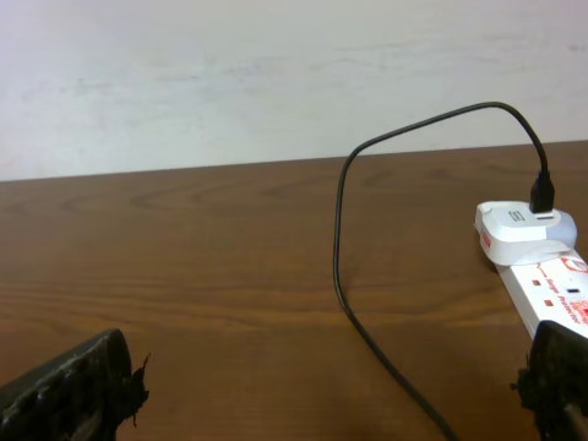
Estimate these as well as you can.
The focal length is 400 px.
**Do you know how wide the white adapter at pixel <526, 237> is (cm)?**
about 5.2 centimetres

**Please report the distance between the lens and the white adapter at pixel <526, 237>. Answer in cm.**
about 31.6 centimetres

